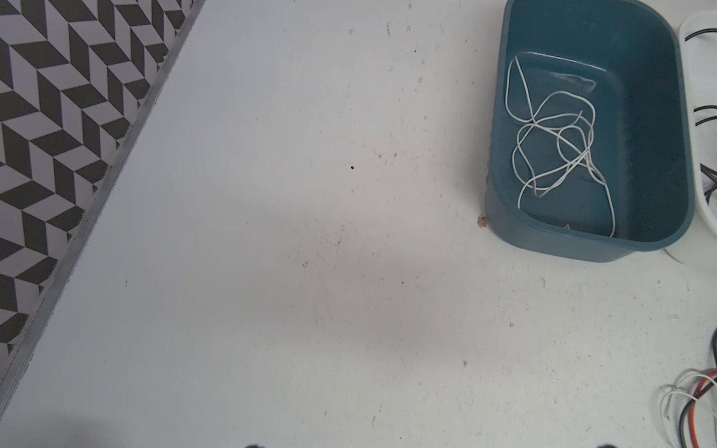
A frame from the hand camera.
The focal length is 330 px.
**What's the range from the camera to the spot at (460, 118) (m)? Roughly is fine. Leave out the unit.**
0.35

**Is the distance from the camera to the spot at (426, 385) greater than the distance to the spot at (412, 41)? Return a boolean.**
false

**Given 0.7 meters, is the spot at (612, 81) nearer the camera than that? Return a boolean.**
true

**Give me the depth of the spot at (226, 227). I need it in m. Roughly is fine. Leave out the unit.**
0.32

